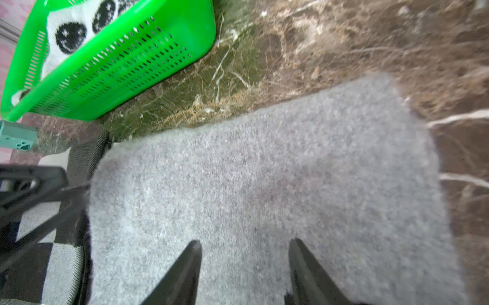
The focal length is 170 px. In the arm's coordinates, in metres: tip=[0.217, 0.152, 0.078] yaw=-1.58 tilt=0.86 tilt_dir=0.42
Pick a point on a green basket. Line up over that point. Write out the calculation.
Green basket: at (162, 35)
Going straight down, the gripper lands at: (276, 235)
Offset right in the picture ~ -0.098 m
Offset up in the picture ~ 0.188 m
Picture right, in the arm's axes = (cos(yaw), sin(yaw)) = (cos(-1.58), sin(-1.58)) = (-0.009, -1.000)
Picture up, in the arm's axes = (-sin(yaw), cos(yaw)) = (1.000, -0.009)
Move = offset right * picture right + offset up * picture up = -0.098 * (-0.009, -1.000) + 0.188 * (1.000, -0.009) = (0.189, 0.096) m
New position = tip + move = (0.217, 0.152) + (0.189, 0.096) = (0.406, 0.248) m
Length of the move = sqrt(0.189**2 + 0.096**2) = 0.212 m
Lined up already (within 0.02 m)? 0.212 >= 0.02, so no
